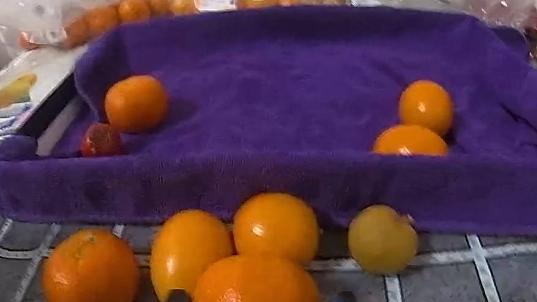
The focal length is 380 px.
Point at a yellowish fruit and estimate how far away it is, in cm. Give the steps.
Location: (381, 237)
Edge pixels: (358, 263), (405, 217)
Span in the image = sqrt((405 - 358)^2 + (263 - 217)^2) = 66 px
True span ≈ 2.5 cm
Distance = focal length * true span / span in the image = 380 * 2.5 / 66 = 14.4 cm
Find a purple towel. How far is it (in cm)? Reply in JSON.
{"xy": [283, 99], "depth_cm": 23.7}
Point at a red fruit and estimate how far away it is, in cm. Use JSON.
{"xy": [100, 140], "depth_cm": 19.5}
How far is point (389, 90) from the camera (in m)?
0.233
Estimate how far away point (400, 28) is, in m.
0.274
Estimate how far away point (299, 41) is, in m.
0.292
